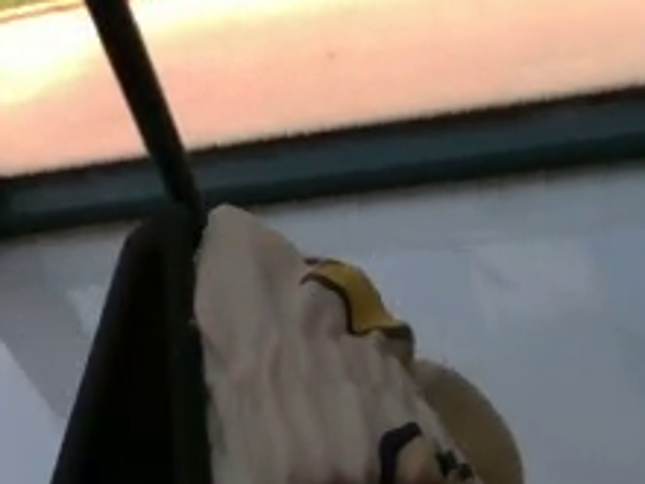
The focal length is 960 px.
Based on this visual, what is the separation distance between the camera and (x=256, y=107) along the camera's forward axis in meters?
1.330

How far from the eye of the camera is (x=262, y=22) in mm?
1275

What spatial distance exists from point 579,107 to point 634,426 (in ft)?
1.355

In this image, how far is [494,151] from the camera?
1.265 metres

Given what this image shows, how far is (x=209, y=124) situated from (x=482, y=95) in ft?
1.175

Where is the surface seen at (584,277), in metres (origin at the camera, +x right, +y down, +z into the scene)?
(0.288, 0.041, 1.182)

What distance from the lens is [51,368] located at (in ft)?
3.909

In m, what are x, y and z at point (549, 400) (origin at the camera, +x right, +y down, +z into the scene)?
(0.235, 0.171, 1.102)

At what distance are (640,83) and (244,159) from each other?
0.493 metres

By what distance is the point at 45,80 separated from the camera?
4.347 feet

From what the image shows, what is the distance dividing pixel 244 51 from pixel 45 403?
54.0 centimetres

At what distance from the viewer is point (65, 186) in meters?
1.323

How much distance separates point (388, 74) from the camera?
4.314 ft

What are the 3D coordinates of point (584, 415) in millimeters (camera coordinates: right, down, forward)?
(267, 184, 1090)

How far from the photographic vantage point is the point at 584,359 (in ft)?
3.687

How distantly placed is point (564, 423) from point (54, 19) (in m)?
0.798

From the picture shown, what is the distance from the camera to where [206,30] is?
1281mm

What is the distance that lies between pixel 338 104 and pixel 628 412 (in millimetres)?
526
